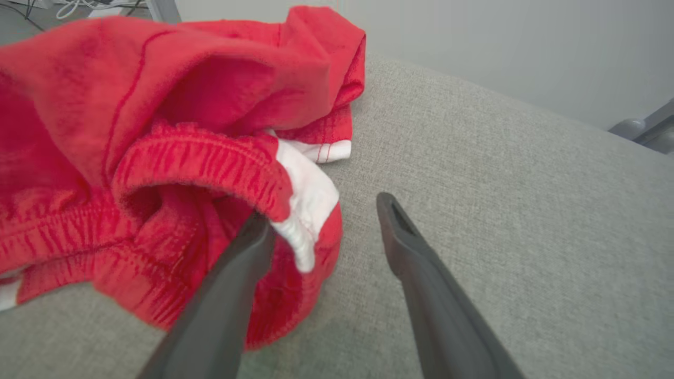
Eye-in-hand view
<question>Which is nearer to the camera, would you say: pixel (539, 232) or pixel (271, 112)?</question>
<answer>pixel (271, 112)</answer>
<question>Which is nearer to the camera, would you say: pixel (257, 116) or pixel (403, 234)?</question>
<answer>pixel (403, 234)</answer>
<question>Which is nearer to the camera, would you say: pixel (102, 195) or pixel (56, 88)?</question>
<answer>pixel (56, 88)</answer>
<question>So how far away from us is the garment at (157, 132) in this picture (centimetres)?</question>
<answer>8.2</answer>
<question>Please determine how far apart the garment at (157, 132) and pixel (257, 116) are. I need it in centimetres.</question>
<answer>3.7</answer>
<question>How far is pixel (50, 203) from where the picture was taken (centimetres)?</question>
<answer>9.8</answer>
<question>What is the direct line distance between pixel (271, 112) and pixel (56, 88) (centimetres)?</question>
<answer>6.9</answer>
